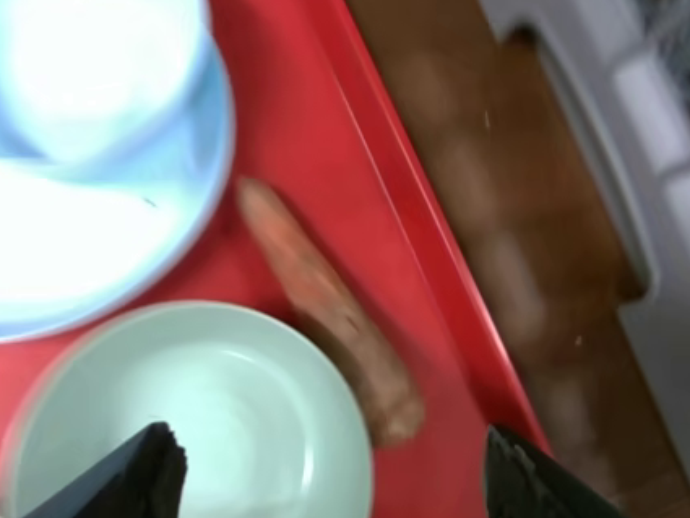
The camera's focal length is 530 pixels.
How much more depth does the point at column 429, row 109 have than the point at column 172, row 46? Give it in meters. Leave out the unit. 0.042
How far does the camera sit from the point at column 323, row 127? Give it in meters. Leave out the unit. 0.253
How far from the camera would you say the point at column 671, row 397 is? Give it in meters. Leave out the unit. 0.248
